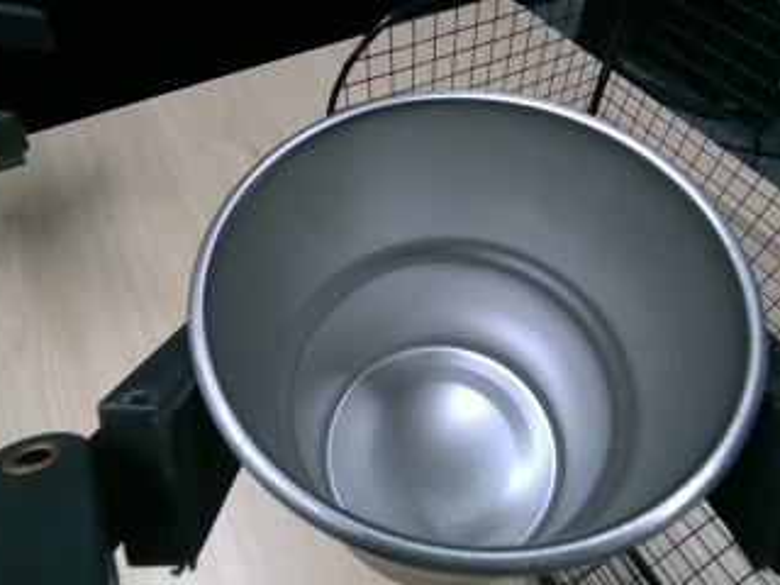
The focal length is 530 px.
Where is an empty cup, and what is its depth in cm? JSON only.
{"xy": [471, 366], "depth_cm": 12.1}
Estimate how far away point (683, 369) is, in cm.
7.7
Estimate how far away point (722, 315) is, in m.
0.069
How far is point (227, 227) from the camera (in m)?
0.072
